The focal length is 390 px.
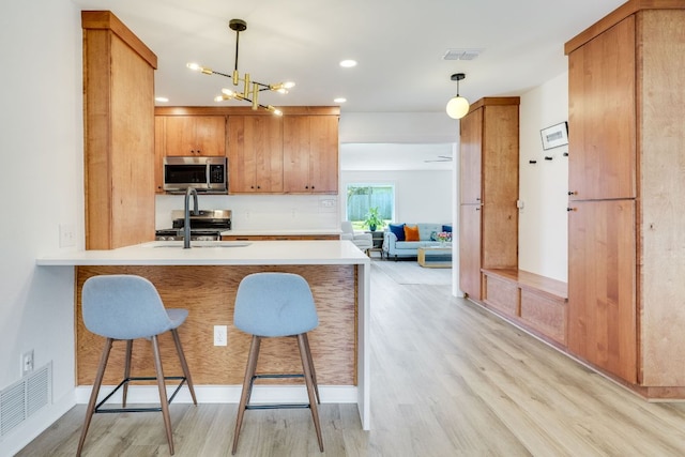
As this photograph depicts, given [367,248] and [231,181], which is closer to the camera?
[231,181]

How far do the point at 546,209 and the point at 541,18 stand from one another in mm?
1996

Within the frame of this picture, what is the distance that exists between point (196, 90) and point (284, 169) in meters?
1.35

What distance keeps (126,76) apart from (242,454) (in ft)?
8.33

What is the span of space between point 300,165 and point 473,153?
2.16m

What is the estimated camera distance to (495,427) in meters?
2.10

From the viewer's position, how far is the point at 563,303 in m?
3.16

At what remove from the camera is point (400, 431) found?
2076mm

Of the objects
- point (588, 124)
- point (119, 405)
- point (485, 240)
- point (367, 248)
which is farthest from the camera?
point (367, 248)

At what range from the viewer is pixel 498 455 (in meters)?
1.86

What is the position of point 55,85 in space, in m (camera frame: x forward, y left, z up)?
(2.21, 1.62, 0.81)

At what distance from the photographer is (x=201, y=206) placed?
17.4 feet

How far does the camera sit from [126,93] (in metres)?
2.73

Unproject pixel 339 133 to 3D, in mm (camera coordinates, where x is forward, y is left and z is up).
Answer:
(5227, 36, 1266)

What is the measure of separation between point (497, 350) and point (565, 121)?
87.2 inches

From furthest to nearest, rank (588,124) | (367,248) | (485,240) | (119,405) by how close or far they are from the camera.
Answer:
(367,248) → (485,240) → (588,124) → (119,405)

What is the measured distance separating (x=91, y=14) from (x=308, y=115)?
2736 mm

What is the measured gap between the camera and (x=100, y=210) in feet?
8.14

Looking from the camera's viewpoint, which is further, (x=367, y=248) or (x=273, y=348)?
(x=367, y=248)

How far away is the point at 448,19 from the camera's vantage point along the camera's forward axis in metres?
2.70

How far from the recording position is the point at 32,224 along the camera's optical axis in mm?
2031

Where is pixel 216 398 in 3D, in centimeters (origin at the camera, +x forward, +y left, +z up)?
(239, 76, -104)

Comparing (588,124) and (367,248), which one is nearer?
(588,124)
